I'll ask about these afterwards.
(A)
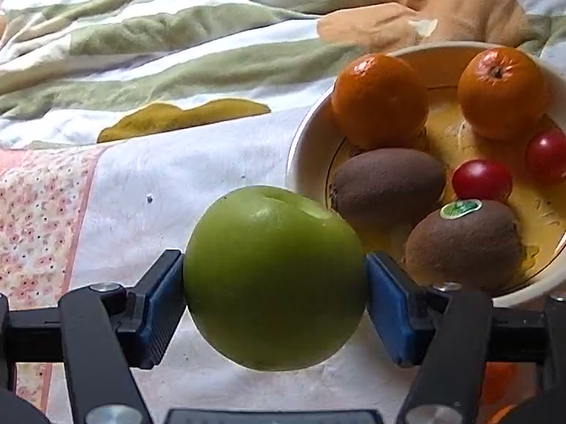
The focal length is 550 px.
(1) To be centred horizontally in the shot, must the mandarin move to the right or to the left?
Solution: left
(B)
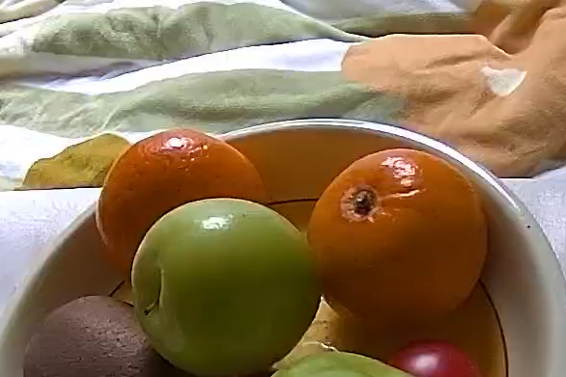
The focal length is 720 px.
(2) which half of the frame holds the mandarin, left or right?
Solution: right
